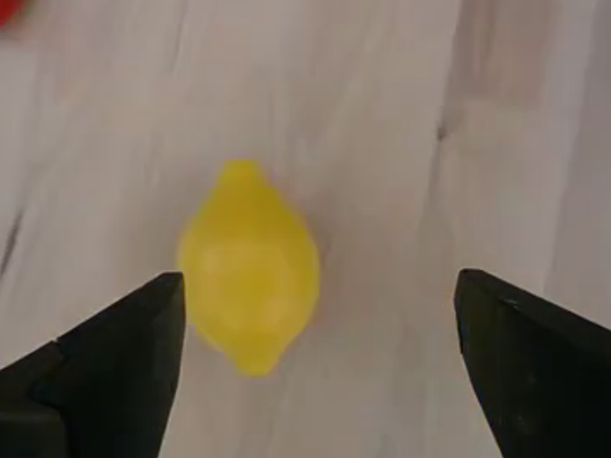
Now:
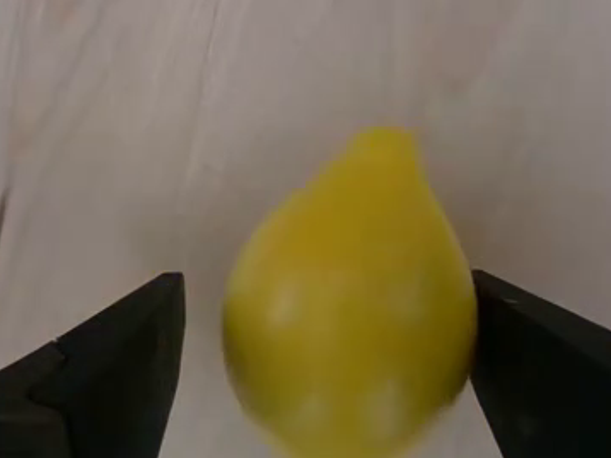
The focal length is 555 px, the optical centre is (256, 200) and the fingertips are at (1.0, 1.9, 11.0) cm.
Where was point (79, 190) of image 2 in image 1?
[75, 205]
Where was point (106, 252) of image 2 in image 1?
[95, 244]
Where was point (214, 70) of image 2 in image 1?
[164, 126]
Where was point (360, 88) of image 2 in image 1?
[256, 137]
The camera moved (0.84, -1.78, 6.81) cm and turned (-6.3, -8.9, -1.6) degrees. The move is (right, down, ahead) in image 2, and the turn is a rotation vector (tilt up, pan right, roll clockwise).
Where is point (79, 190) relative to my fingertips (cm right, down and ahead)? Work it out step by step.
Same point in image 1: (75, 205)
Lens distortion: small
Without the rotation = (75, 205) rotated by (6.3, 8.9, 1.6) degrees = (167, 141)
Disparity in x = 167 - 79 = 88 px
Pixels from centre = 167 - 256 = -89 px
Depth = (focal length * move right - pixels from centre * move ahead) / disparity = (555 * 0.84 - (-89) * 6.81) / 88 = (466.2 - (-606.09)) / 88 = 1072.29 / 88 = 12.2 cm
Right of the camera = (x - centre x) * depth / focal length = (79 - 256) * 12.2 / 555 = -3.9 cm
Down from the camera = (y - centre y) * depth / focal length = (190 - 200) * 12.2 / 555 = -0.2 cm
Offset = (right, down, depth) - fingertips = (-3.9, -0.2, 12.2) - (1.0, 1.9, 11.0) = (-4.9, -2.1, 1.2) cm
Would the fingertips close on that exact spot? no
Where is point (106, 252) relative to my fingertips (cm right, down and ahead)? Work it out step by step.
Same point in image 1: (95, 244)
Lens distortion: small
Without the rotation = (95, 244) rotated by (6.3, 8.9, 1.6) degrees = (185, 179)
Disparity in x = 185 - 106 = 79 px
Pixels from centre = 185 - 256 = -71 px
Depth = (focal length * move right - pixels from centre * move ahead) / disparity = (555 * 0.84 - (-71) * 6.81) / 79 = (466.2 - (-483.51)) / 79 = 949.71 / 79 = 12.0 cm
Right of the camera = (x - centre x) * depth / focal length = (106 - 256) * 12.0 / 555 = -3.2 cm
Down from the camera = (y - centre y) * depth / focal length = (252 - 200) * 12.0 / 555 = 1.1 cm
Offset = (right, down, depth) - fingertips = (-3.2, 1.1, 12.0) - (1.0, 1.9, 11.0) = (-4.2, -0.8, 1.0) cm
Would the fingertips close on that exact spot? maybe
